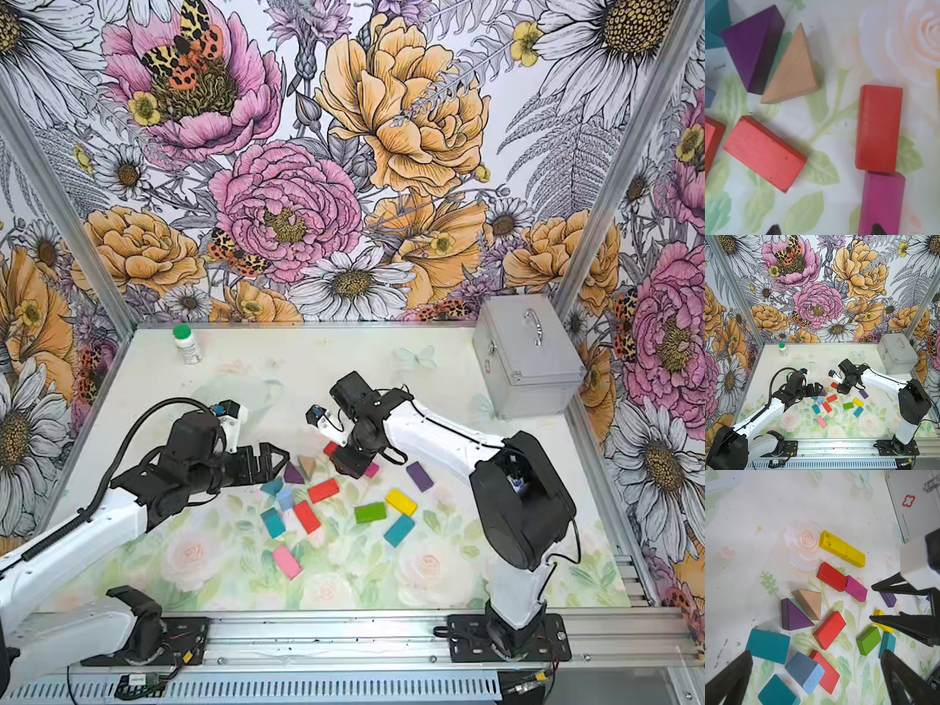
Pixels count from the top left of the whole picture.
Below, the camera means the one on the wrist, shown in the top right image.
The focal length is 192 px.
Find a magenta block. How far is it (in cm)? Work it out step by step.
Position in the image: (881, 208)
Edge pixels: (861, 210), (900, 215)
Size in pixels = √((900 − 861)² + (215 − 210)²) = 39 px
Actual size ≈ 3.0 cm
Distance = focal length × actual size / size in pixels = 192 × 3.0 / 39 = 14.8 cm
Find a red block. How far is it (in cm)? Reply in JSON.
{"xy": [879, 128], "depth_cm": 14.4}
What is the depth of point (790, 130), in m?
0.163
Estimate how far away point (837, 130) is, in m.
0.161
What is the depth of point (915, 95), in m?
0.156
